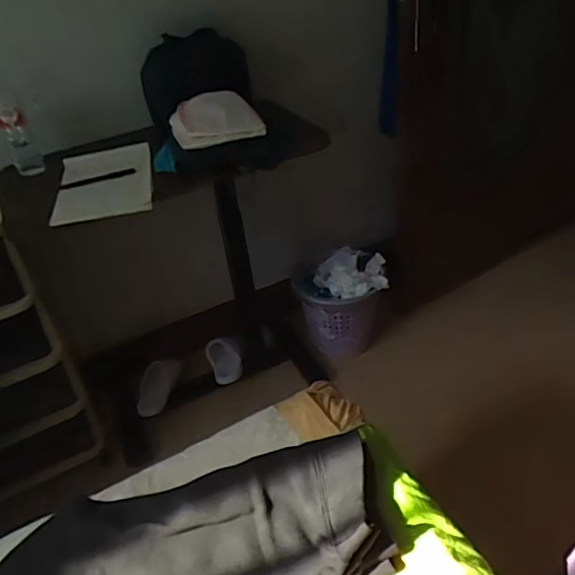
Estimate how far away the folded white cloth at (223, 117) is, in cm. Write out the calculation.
Endpoints: (171, 130), (257, 112)
Real size ≈ 19.4 cm
Size in pixels = √((257 − 171)² + (130 − 112)²) = 88 px
Focal length ≈ 540 px
Depth = focal length × real size / size in pixels = 540 × 19.4 / 88 = 119.0 cm
